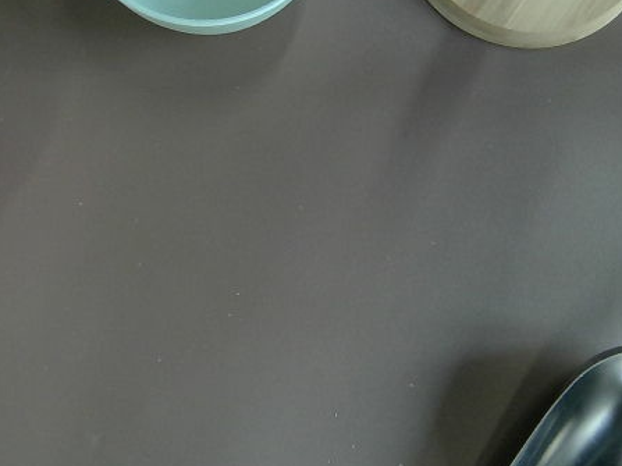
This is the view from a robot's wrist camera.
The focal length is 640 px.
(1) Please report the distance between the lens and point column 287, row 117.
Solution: 36.3 cm
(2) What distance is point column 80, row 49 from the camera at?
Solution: 35.7 cm
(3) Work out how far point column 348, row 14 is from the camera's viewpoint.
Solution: 36.9 cm
